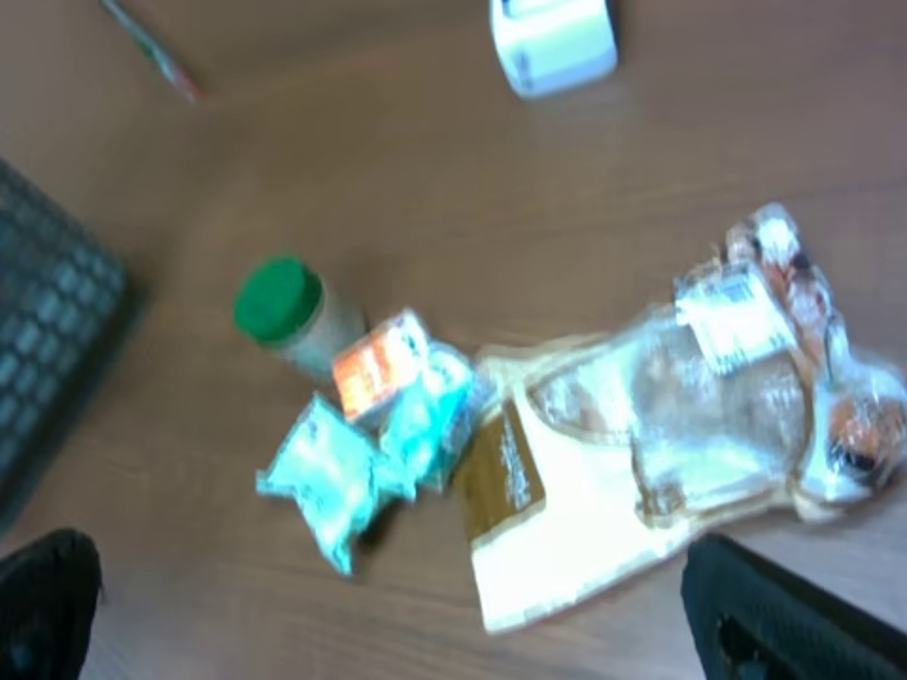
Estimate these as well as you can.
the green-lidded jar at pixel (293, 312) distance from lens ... 42.1 cm.
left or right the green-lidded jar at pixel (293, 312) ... Left.
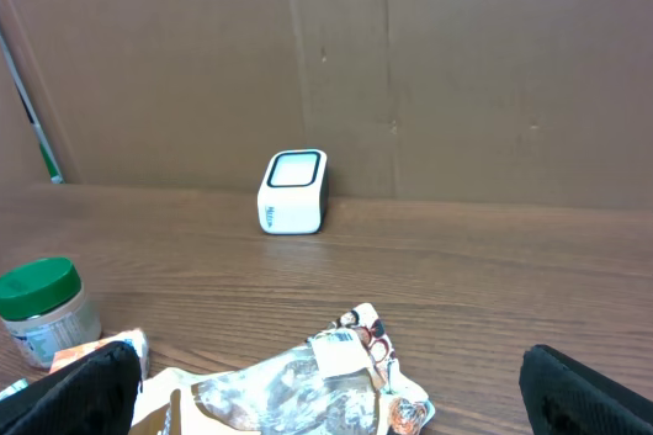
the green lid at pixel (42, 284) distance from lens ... 34.8 cm.
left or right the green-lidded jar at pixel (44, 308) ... Left.
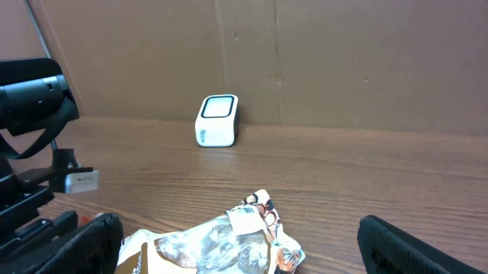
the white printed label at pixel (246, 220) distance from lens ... 30.9 cm.
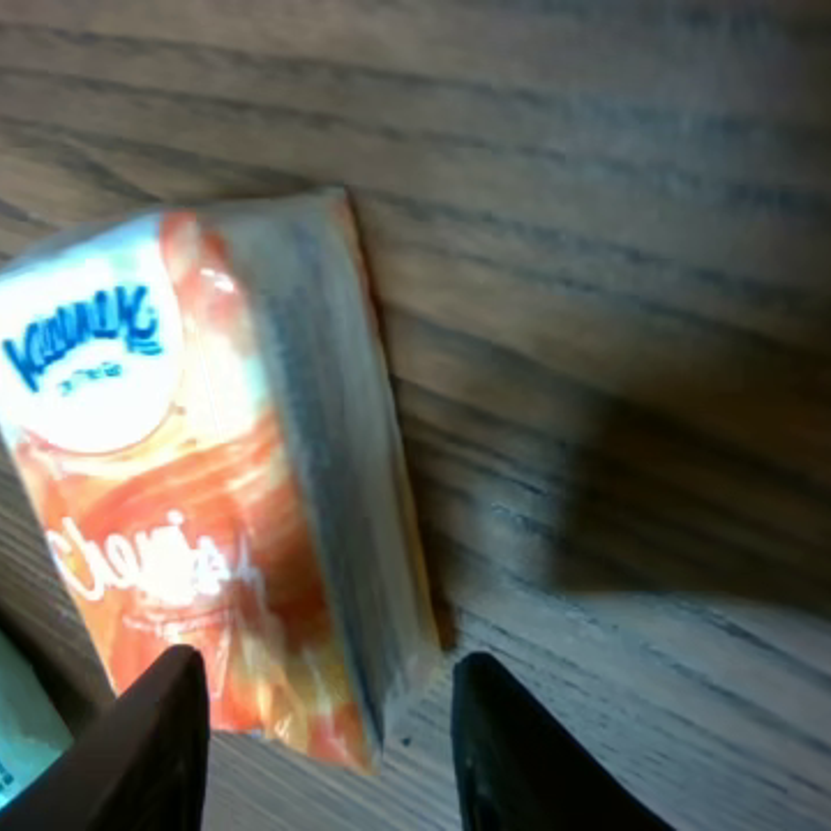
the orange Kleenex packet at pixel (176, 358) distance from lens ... 8.7 cm.
